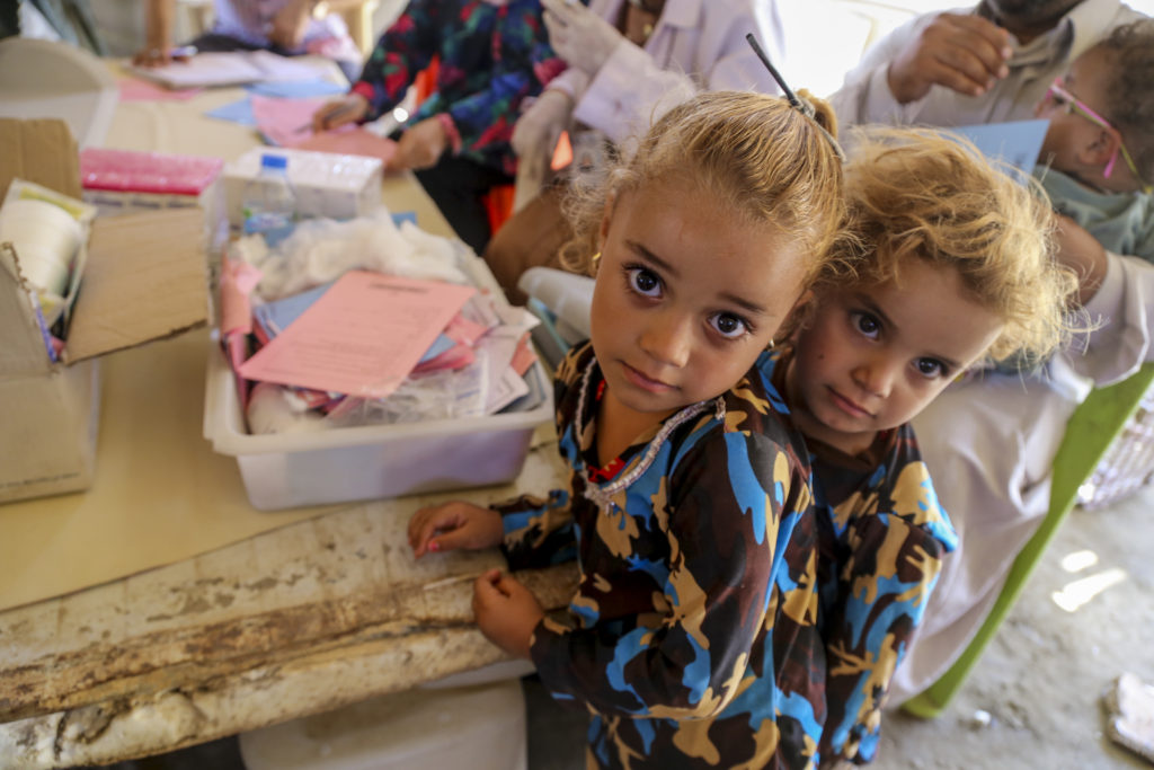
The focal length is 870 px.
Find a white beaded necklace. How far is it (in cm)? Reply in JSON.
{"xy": [651, 449], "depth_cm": 50.9}
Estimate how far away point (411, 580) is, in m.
0.581
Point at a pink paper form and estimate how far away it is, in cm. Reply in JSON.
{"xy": [361, 335], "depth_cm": 66.1}
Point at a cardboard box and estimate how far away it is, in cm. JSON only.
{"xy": [310, 183], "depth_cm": 87.6}
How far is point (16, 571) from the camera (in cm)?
53.6
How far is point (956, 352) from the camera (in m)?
0.543
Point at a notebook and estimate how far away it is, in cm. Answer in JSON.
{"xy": [233, 69], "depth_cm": 133.8}
